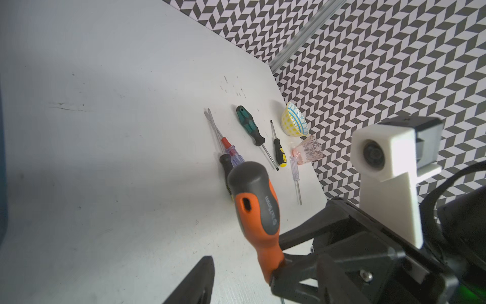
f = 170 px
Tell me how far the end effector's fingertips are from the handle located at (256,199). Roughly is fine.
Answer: 3 cm
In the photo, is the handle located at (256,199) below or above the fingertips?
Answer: above
